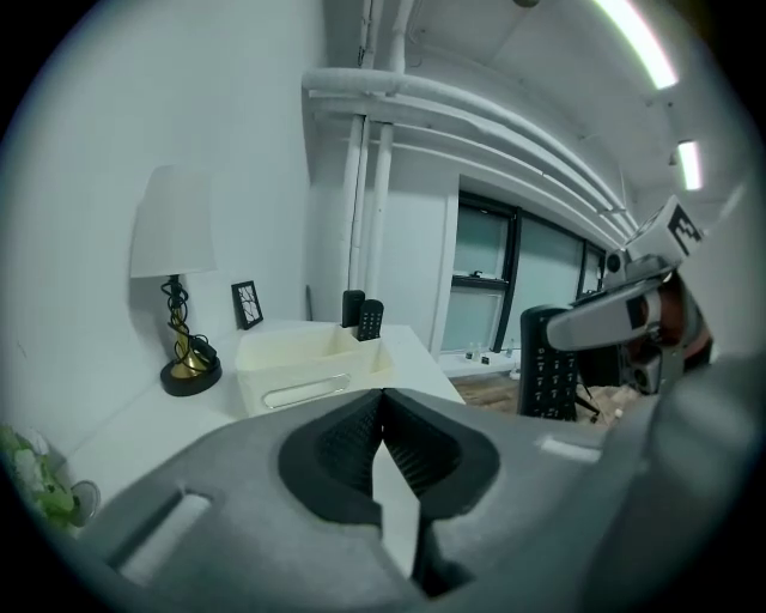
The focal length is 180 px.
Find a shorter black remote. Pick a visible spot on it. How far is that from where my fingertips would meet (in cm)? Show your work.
Where the fingertips would meet: pixel (394, 385), depth: about 11.0 cm
Shorter black remote: pixel (371, 317), depth: about 34.3 cm
Ahead = object depth - fingertip depth = 34.3 - 11.0 = 23.3 cm
Right of the fingertips: about -2.7 cm
Down from the fingertips: about -2.5 cm
Straight-line distance = sqrt(ahead^2 + right^2 + down^2) = sqrt(23.3^2 + (-2.7)^2 + (-2.5)^2) = 23.6 cm
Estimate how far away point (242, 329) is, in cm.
51.0
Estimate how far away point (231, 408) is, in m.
0.22
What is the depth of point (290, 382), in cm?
20.6
